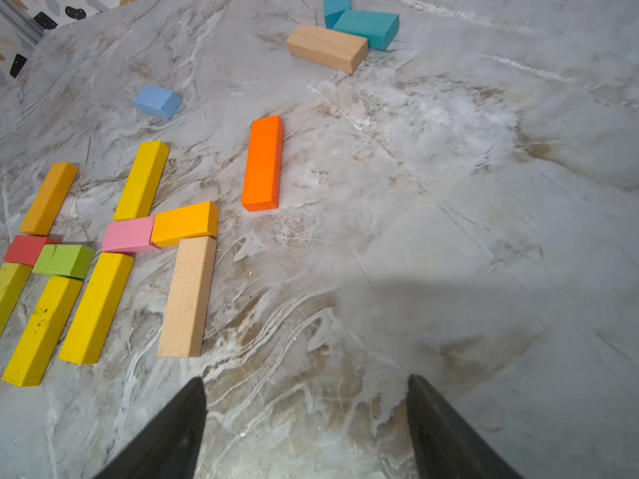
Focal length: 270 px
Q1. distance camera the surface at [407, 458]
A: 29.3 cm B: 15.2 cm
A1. B

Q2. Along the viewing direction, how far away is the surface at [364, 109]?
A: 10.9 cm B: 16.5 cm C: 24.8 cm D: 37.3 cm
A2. C

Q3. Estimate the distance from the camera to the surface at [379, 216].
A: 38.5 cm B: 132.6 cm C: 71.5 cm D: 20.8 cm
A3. D

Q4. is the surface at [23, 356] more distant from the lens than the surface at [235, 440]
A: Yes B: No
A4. A

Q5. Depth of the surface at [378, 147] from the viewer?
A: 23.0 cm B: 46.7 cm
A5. A

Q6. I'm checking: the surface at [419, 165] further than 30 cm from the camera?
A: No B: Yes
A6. A

